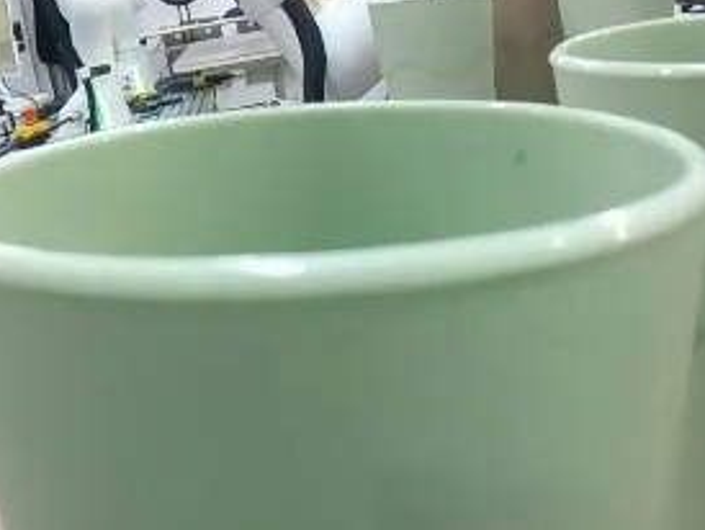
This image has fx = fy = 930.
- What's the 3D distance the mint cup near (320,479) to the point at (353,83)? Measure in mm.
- Around 878 mm.
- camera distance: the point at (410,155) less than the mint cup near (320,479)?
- Nope.
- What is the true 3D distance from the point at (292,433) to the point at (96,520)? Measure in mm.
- Around 18 mm.
